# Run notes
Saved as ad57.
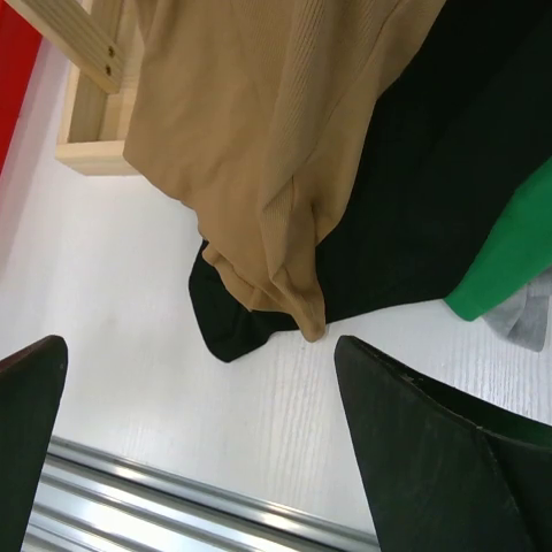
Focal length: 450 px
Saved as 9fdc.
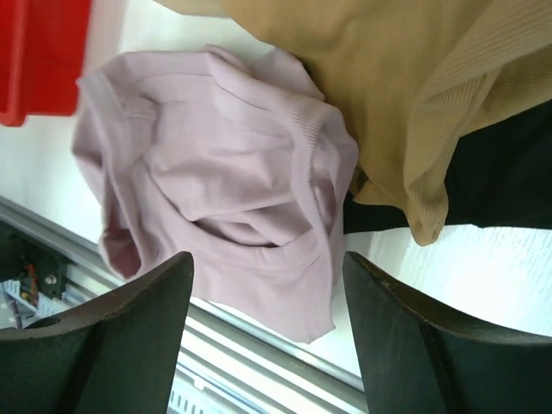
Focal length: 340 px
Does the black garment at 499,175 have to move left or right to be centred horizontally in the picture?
left
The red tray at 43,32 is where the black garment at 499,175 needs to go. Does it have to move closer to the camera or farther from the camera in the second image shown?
farther
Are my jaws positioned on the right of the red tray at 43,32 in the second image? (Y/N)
Y
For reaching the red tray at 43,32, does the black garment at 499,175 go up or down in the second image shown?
up
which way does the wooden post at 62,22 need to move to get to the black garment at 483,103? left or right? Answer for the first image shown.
right
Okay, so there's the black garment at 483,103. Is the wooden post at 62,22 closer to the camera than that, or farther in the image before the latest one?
farther
